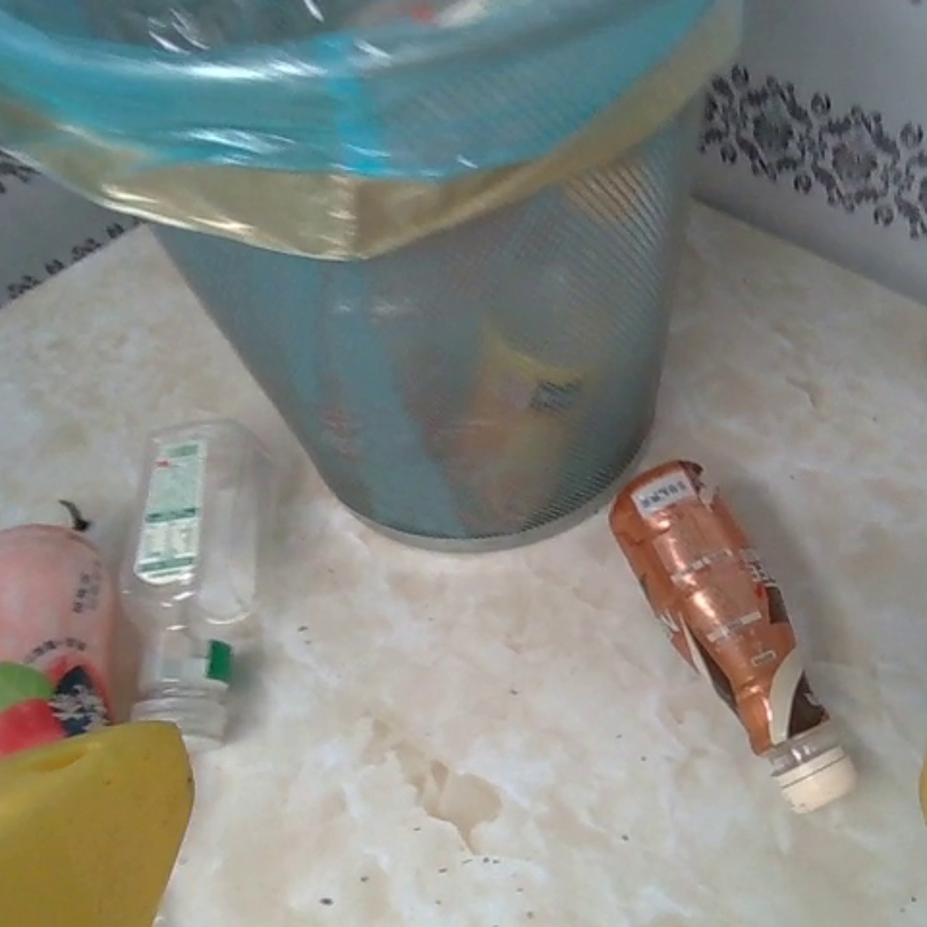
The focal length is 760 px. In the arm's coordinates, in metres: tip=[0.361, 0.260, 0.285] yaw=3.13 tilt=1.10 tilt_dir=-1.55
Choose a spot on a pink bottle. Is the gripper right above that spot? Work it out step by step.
Pink bottle: pixel (35, 599)
Where the gripper would land: below the picture
Error right in the picture ≈ -0.257 m
Error up in the picture ≈ 0.137 m
Picture right, in the arm's axes = (cos(yaw), sin(yaw)) = (cos(3.13), sin(3.13)) = (-1.000, 0.012)
Picture up, in the arm's axes = (-sin(yaw), cos(yaw)) = (-0.012, -1.000)
Move = error right × picture right + error up × picture up = -0.257 × (-1.000, 0.012) + 0.137 × (-0.012, -1.000) = (0.255, -0.140) m
Target = tip + move = (0.361, 0.260) + (0.255, -0.140) = (0.616, 0.120) m
Length of the move = √(0.255² + (-0.140)²) = 0.291 m
Lined up (within 0.02 m)? 0.291 ≥ 0.02, so no
